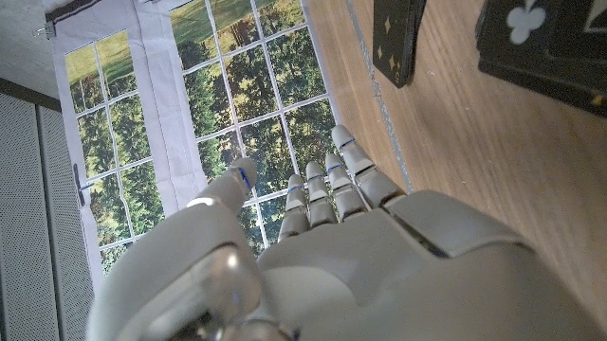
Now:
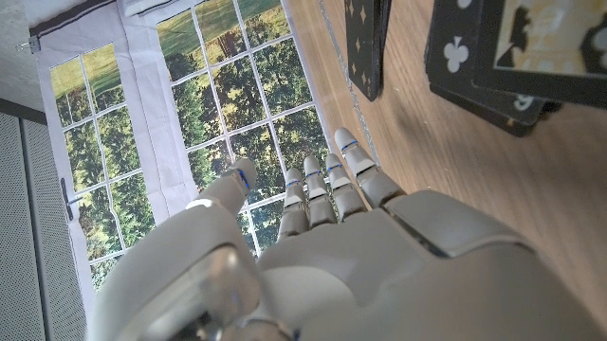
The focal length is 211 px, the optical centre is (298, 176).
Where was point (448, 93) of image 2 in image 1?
[505, 70]
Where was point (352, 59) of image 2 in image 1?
[379, 42]
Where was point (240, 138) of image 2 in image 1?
[251, 130]
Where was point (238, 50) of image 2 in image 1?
[251, 39]
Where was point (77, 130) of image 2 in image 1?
[89, 116]
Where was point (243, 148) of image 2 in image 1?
[253, 139]
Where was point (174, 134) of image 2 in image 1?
[184, 123]
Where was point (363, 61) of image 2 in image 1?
[393, 42]
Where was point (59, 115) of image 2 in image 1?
[72, 101]
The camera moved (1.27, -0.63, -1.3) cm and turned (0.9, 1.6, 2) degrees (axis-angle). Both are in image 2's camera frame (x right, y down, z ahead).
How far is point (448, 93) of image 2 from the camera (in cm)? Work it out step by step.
In image 1: (505, 70)
Lens distortion: small, but non-square pixels can throw off triangulation
Depth by eye ≈ 12.6 cm
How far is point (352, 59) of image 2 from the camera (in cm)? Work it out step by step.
In image 1: (379, 42)
Lens distortion: small, but non-square pixels can throw off triangulation
Depth by eye ≈ 23.7 cm
